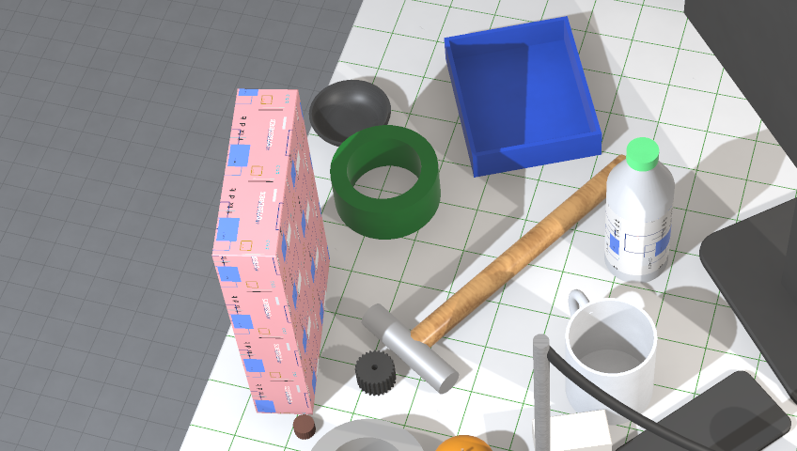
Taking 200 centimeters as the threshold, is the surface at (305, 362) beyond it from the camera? No
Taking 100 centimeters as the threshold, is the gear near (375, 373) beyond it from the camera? Yes
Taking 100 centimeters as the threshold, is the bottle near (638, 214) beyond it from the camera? Yes
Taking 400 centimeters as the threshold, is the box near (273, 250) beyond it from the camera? No
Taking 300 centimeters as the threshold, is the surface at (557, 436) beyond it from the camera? No
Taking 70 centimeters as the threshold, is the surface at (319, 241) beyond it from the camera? Yes
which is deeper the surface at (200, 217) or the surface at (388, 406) surface at (200, 217)
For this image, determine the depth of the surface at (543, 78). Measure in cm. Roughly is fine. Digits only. 197
